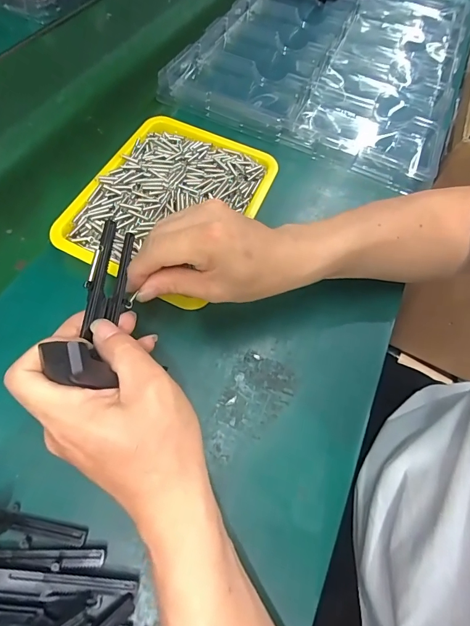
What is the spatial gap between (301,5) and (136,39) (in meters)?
0.344

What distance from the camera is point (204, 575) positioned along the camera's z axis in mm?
230

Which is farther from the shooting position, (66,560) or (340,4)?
(340,4)

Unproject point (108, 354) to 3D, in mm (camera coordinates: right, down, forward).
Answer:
(-78, 22, 241)

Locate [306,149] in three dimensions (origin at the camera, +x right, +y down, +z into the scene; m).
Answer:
(0.089, -0.208, 0.454)

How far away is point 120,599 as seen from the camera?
0.928 ft

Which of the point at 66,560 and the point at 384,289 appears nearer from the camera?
the point at 66,560

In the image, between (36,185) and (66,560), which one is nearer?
(66,560)

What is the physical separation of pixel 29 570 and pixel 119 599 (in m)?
0.061

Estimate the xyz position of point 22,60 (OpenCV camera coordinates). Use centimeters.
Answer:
(-31.9, -37.9, 48.6)

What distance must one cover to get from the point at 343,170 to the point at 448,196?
5.55 inches

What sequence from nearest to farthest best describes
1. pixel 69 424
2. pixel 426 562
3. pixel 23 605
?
pixel 69 424, pixel 23 605, pixel 426 562

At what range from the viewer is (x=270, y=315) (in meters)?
0.385

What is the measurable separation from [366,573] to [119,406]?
313 mm

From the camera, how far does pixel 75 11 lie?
567 millimetres

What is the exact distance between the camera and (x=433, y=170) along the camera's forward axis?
1.400ft

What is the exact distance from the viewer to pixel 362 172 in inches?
17.89

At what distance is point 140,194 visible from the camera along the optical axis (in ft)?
1.269

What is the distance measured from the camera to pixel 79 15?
1.879 ft

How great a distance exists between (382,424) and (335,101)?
42.0 centimetres

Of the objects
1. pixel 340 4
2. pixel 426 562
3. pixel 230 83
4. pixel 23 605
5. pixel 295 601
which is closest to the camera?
pixel 23 605

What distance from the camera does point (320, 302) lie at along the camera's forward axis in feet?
1.299

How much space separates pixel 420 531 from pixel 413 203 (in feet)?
0.874
